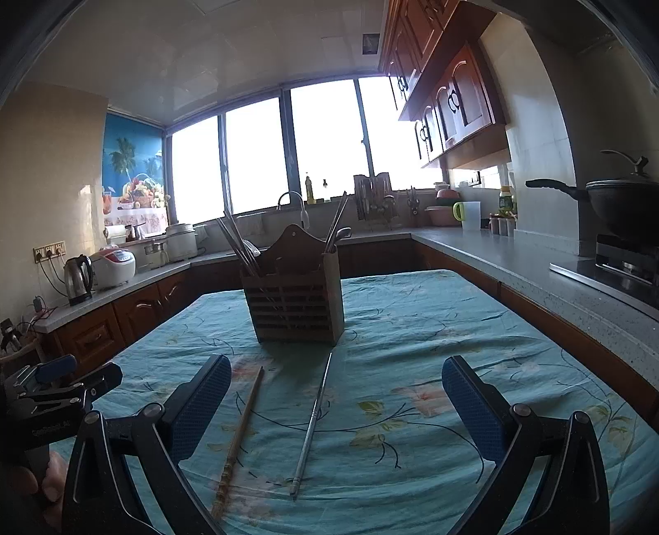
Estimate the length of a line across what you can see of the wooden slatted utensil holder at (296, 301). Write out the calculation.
Physical size ≈ 18.8 cm
Edges: (285, 228), (297, 340)
Apparent size = √((297 − 285)² + (340 − 228)²) = 113 px
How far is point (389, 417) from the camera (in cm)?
21.6
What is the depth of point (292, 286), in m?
0.37
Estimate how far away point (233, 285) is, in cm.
153.2
